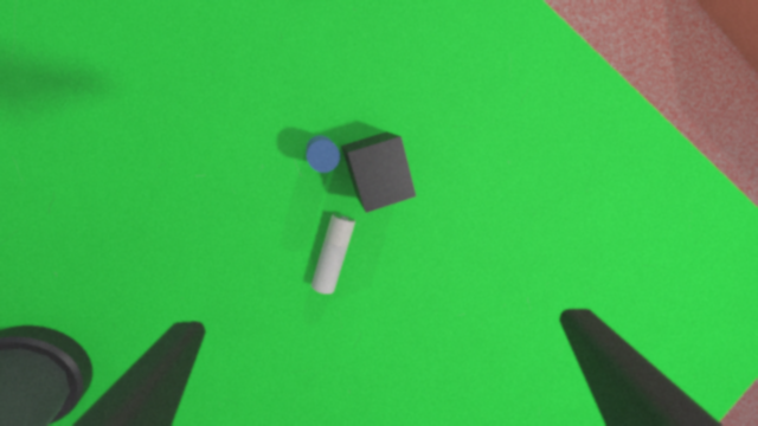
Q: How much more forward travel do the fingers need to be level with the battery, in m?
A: 0.211
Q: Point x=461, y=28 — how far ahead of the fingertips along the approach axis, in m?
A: 0.291
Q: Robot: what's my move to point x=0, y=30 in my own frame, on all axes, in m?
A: left: 0.256, up: 0.047, forward: 0.229
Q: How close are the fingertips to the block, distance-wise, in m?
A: 0.212
